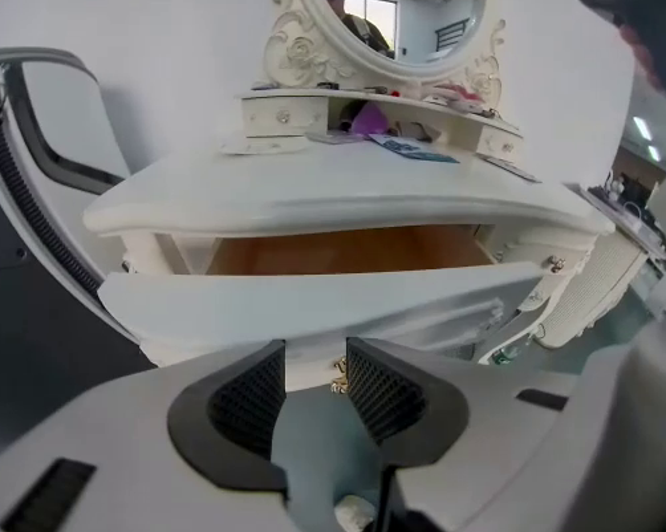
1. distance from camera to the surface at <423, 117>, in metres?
0.387 m
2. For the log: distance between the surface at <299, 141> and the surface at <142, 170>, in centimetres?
25.5 cm
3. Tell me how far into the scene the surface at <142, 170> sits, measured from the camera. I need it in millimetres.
200 mm
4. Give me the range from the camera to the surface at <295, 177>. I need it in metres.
0.176 m
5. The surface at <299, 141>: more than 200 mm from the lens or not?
yes
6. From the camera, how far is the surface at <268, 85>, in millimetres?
289 mm
